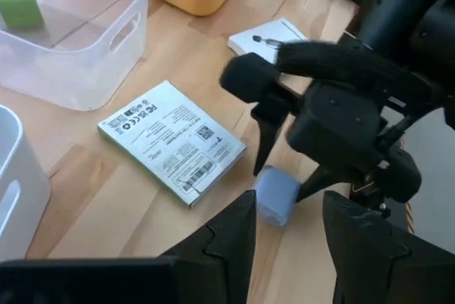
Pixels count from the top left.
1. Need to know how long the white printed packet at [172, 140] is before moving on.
The overall length of the white printed packet at [172, 140] works out to 11.4 centimetres.
